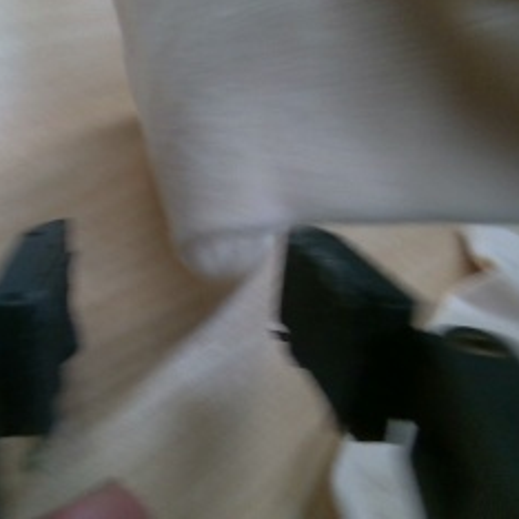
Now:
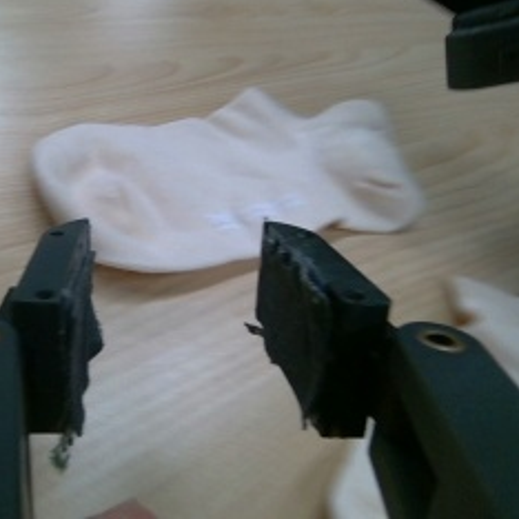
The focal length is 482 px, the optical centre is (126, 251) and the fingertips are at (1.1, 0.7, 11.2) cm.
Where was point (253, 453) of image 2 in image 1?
[247, 430]
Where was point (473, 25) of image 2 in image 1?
out of view
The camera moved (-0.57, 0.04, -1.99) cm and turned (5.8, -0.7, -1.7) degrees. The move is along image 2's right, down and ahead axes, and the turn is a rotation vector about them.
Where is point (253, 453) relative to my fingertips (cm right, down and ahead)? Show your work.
Match in image 1: (247, 430)
Lens distortion: small
With the camera's turn undone = (247, 430) rotated by (-5.8, 0.7, 1.7) degrees = (253, 492)
Parallax in y = 492 − 453 = 39 px
Pixels from centre = 492 − 251 = 241 px
Depth = (focal length × move down − pixels from centre × move ahead) ÷ parallax = (482 × 0.04 − 241 × (-1.99)) ÷ 39 = (19.28 − (-479.59)) ÷ 39 = 498.87 ÷ 39 = 12.8 cm
Right of the camera = (x − centre x) × depth ÷ focal length = (253 − 126) × 12.8 ÷ 482 = 3.4 cm
Down from the camera = (y − centre y) × depth ÷ focal length = (453 − 251) × 12.8 ÷ 482 = 5.4 cm
Offset = (right, down, depth) − fingertips = (3.4, 5.4, 12.8) − (1.1, 0.7, 11.2) = (2.3, 4.7, 1.6) cm
Between the fingers? no
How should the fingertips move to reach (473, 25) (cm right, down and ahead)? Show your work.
Match in image 1: out of view, so can't triangulate
Depth by eye ≈ 19.8 cm
Right of the camera ≈ 14.4 cm
Down from the camera ≈ -9.4 cm
Offset = (right, down, depth) − fingertips = (14.4, -9.4, 19.8) − (1.1, 0.7, 11.2) = (13.3, -10.1, 8.6) cm
Between the fingers? no
